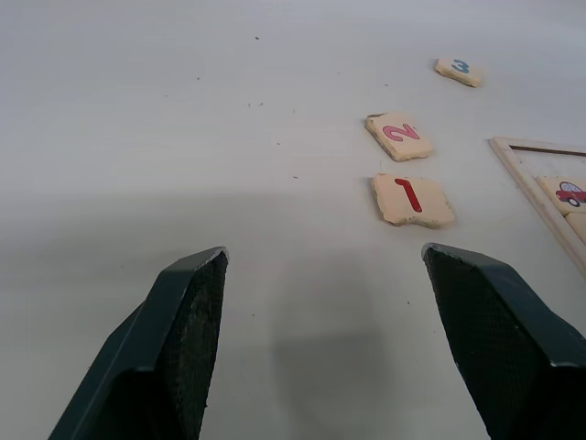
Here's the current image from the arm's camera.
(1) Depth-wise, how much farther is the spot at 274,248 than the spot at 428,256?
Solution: ~3.1 centimeters.
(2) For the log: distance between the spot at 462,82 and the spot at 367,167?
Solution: ~13.9 centimeters.
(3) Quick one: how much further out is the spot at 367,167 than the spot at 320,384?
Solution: ~6.8 centimeters.
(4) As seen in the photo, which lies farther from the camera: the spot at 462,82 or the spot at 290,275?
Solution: The spot at 462,82.
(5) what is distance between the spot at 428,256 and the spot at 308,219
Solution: ~5.5 centimeters.
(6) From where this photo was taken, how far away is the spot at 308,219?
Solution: ~14.4 centimeters.
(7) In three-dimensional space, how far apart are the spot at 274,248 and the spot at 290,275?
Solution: ~1.2 centimeters.
